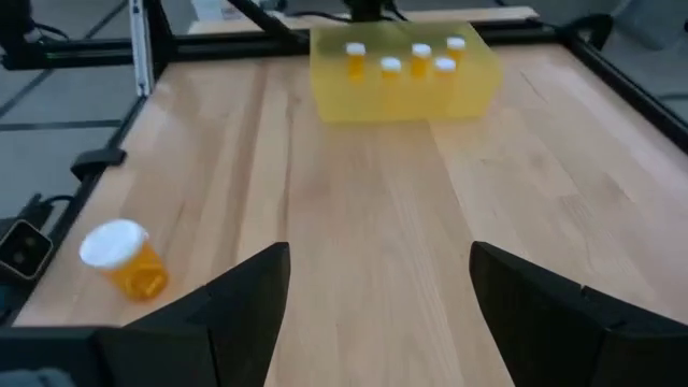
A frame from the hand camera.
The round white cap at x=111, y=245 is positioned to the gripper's left.
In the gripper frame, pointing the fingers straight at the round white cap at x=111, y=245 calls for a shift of 195 mm to the left and 77 mm down.
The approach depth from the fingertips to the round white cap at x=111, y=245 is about 142 mm.
